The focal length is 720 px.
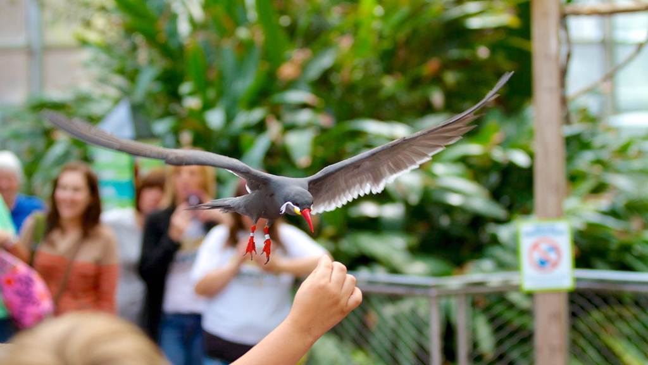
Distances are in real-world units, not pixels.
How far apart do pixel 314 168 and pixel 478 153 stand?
1365 millimetres

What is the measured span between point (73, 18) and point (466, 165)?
5699mm

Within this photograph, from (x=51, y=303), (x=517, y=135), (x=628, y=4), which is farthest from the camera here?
(x=517, y=135)

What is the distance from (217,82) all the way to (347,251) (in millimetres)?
1991

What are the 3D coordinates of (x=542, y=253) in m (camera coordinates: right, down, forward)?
(1.05, 0.34, 3.47)

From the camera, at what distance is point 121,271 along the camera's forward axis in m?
3.91

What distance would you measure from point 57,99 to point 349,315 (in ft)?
15.5

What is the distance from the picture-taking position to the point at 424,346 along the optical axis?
4301 millimetres

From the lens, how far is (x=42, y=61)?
1108 centimetres

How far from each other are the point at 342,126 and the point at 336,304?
420cm

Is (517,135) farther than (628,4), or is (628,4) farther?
(517,135)

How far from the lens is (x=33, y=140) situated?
7.86 metres

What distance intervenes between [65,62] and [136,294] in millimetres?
8170

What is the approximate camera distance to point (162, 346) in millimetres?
3680

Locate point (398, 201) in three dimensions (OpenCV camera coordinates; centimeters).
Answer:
(58, 14, 558)

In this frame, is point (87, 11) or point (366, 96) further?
point (87, 11)

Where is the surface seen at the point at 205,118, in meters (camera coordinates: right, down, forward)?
(-0.94, -0.51, 5.71)

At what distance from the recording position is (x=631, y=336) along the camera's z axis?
4.50 m

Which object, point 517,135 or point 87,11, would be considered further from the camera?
point 87,11

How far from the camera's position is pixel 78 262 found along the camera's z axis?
3432 millimetres

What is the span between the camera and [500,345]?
4836 millimetres

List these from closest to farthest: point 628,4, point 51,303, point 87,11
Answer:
point 51,303 < point 628,4 < point 87,11

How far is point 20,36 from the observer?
11070 millimetres
